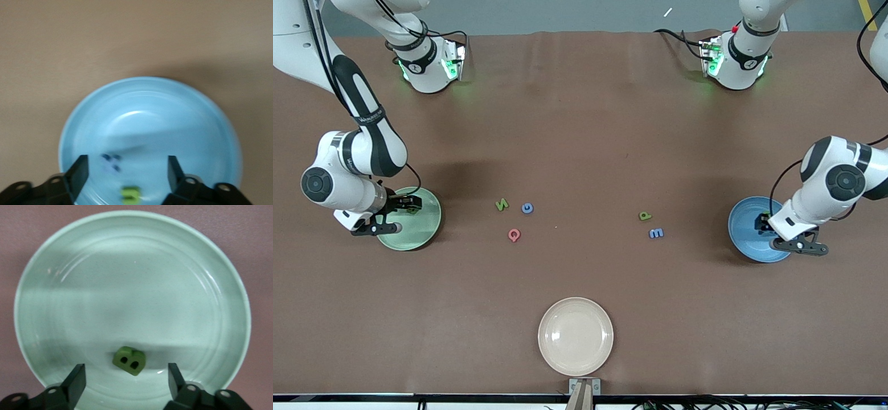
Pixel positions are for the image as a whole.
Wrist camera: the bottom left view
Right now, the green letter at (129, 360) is 0.01 metres from the gripper tips.
